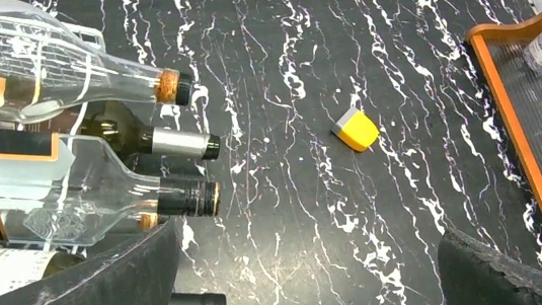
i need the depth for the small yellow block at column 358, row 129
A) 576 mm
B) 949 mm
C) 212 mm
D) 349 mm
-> A)
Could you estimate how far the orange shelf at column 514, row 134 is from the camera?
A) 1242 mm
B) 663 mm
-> B)
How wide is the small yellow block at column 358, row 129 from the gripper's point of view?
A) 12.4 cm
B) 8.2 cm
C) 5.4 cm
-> C)
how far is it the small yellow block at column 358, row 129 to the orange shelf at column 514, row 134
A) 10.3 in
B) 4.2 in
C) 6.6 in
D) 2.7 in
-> A)
